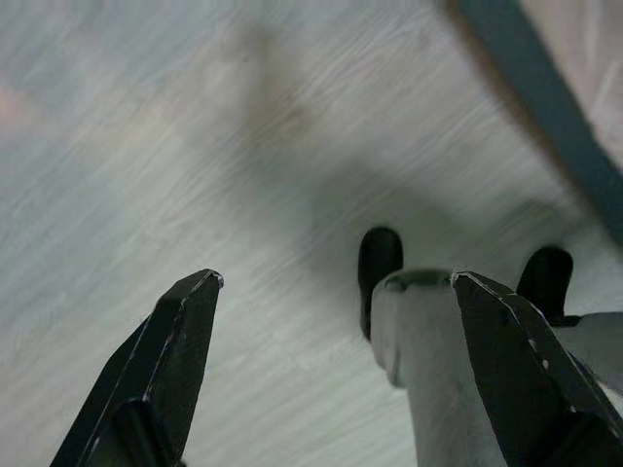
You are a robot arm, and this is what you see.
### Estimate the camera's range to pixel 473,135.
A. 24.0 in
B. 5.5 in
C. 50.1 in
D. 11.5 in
A. 24.0 in

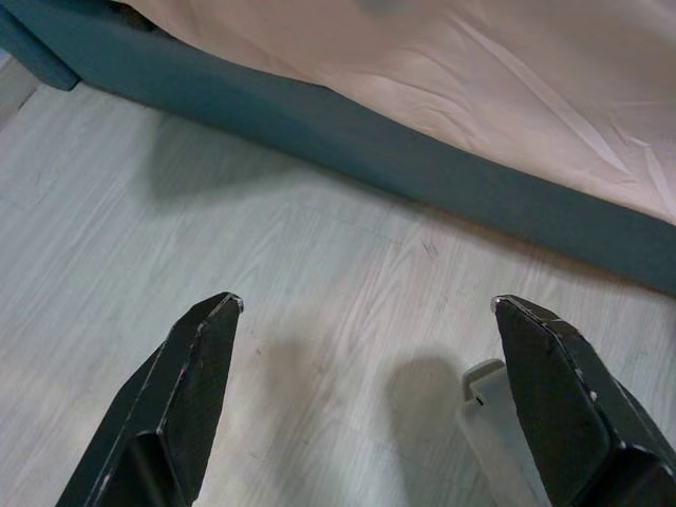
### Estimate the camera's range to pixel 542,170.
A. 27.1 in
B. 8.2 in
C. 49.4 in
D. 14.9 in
D. 14.9 in

